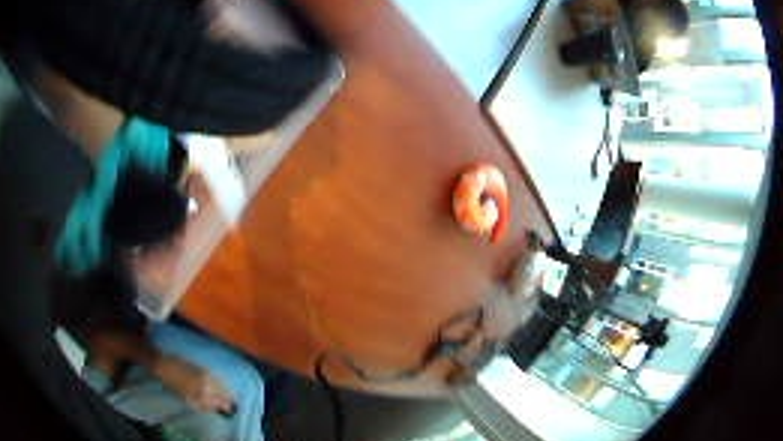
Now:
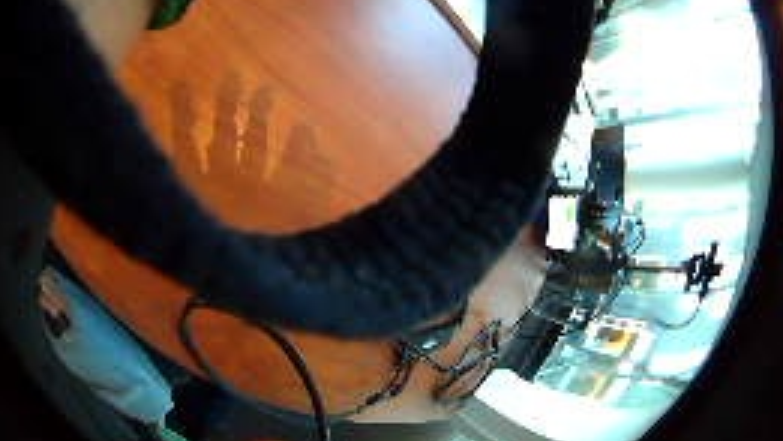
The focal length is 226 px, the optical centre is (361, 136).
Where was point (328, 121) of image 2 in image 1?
[413, 253]
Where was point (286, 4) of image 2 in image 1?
[389, 178]
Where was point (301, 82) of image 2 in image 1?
[400, 235]
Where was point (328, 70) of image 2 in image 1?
[416, 223]
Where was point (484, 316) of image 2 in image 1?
[485, 330]
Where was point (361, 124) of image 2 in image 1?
[432, 250]
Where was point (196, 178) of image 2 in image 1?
[337, 294]
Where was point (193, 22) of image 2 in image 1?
[321, 203]
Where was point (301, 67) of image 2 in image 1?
[400, 225]
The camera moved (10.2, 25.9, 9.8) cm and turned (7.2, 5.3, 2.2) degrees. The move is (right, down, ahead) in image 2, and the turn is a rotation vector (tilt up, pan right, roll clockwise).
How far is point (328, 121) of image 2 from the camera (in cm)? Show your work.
Match in image 1: (413, 253)
Lens distortion: too large to triangulate
Depth: about 24.1 cm
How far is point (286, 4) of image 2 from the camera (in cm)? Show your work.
Match in image 1: (389, 178)
Lens distortion: too large to triangulate
Depth: about 23.3 cm
